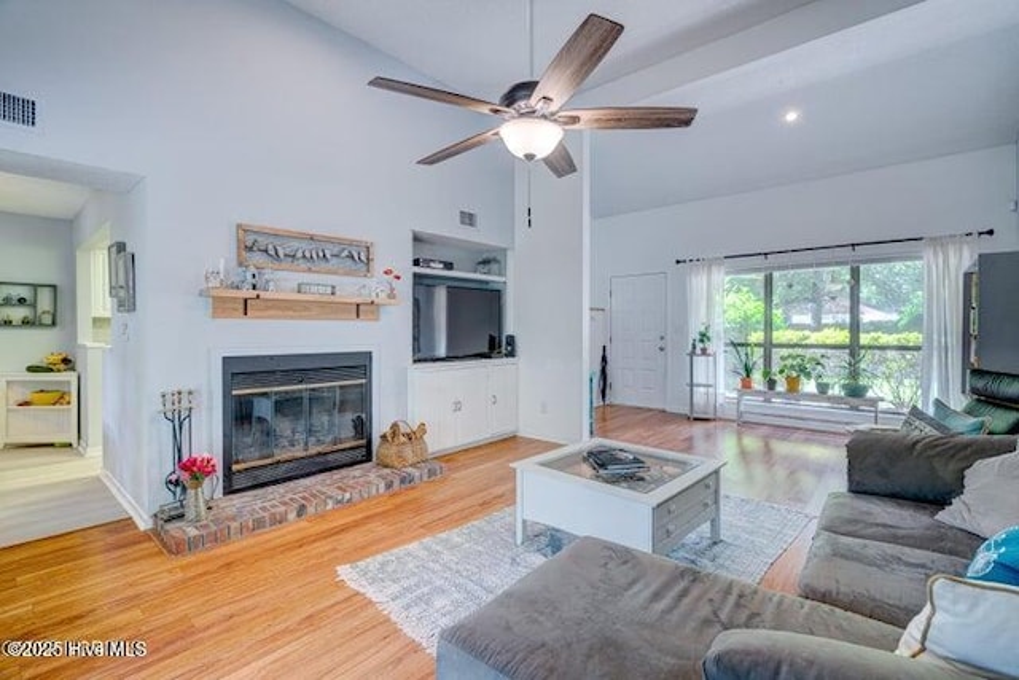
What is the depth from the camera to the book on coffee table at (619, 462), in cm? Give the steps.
Edge pixels: (585, 460), (644, 460)
True size across the view: about 31.7 cm
Apparent size = 644 - 585 = 59 px
Focal length: about 480 px
Distance from the camera = focal length * true size / apparent size = 480 * 31.7 / 59 = 257.9 cm
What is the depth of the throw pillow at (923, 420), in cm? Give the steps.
Edge pixels: (904, 417), (953, 433)
True size across the view: about 26.8 cm
Apparent size = sqrt((953 - 904)^2 + (433 - 417)^2) = 52 px
Distance from the camera = focal length * true size / apparent size = 480 * 26.8 / 52 = 247.4 cm
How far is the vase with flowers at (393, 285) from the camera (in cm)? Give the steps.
Edge pixels: (391, 267), (396, 299)
True size across the view: about 28.4 cm
Apparent size = sqrt((396 - 391)^2 + (299 - 267)^2) = 32 px
Distance from the camera = focal length * true size / apparent size = 480 * 28.4 / 32 = 426.0 cm
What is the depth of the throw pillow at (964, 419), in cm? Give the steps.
Edge pixels: (932, 410), (987, 431)
True size across the view: about 30.4 cm
Apparent size = sqrt((987 - 932)^2 + (431 - 410)^2) = 59 px
Distance from the camera = focal length * true size / apparent size = 480 * 30.4 / 59 = 247.3 cm
